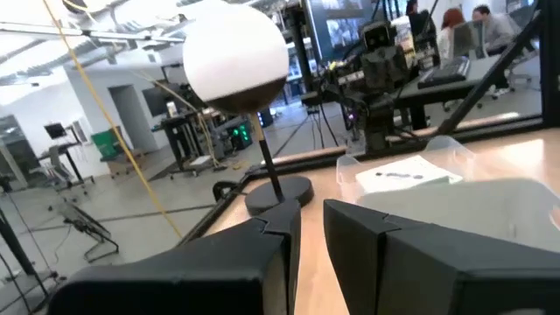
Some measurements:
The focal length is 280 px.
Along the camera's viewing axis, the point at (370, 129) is 0.70 m out.
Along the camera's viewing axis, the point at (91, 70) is 4.93 m out.
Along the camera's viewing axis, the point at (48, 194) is 4.62 m out.
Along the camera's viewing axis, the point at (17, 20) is 3.84 m out.
